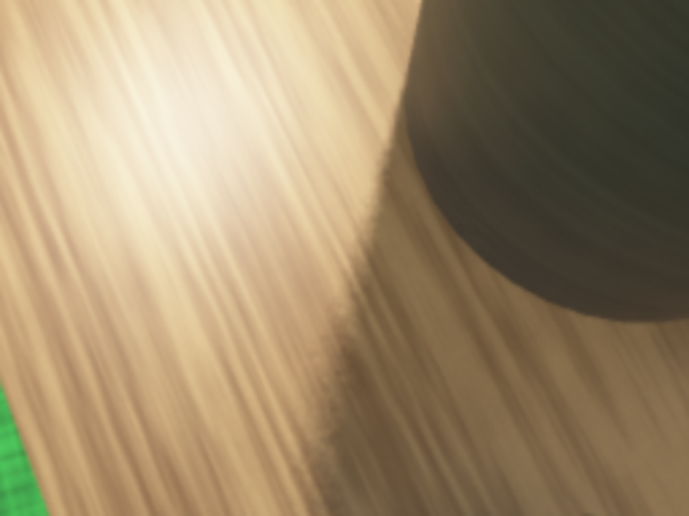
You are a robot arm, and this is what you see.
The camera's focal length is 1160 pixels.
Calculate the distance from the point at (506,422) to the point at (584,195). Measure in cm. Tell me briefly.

Roughly 4.2 cm.

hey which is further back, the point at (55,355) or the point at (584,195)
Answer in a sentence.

The point at (55,355) is deeper.

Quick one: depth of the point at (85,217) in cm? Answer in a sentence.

The depth is 15.5 cm.

